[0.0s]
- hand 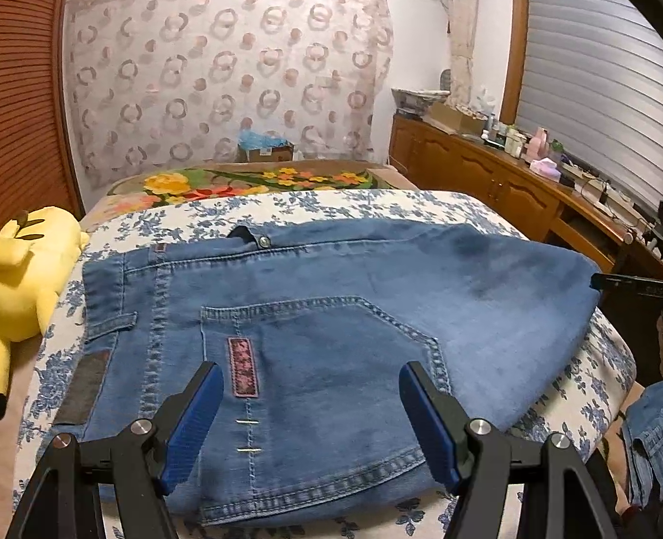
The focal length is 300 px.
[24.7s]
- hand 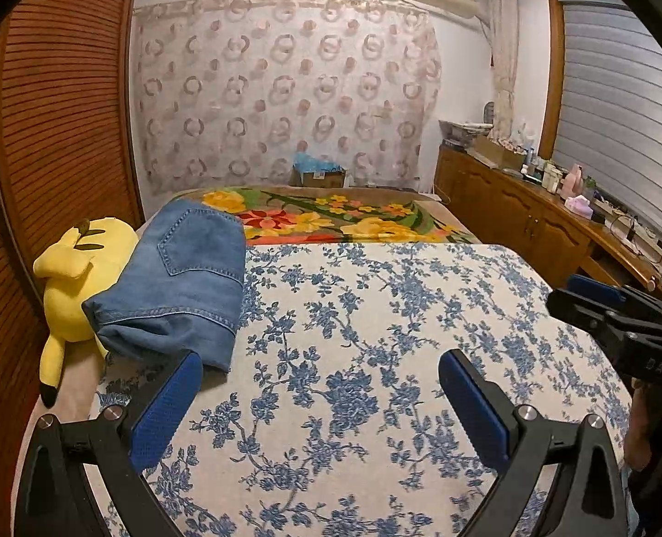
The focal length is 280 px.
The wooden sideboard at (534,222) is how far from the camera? 123.1 centimetres
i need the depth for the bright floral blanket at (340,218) 121.0 centimetres
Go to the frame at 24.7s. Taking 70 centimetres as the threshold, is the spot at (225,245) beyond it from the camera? Nope
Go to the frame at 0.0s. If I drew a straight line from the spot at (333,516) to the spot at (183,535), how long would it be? 8.3 centimetres
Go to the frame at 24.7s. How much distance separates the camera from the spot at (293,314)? 31.8 centimetres
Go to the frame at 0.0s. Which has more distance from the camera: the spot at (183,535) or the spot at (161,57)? The spot at (161,57)
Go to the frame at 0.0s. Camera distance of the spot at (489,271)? 28.0 centimetres
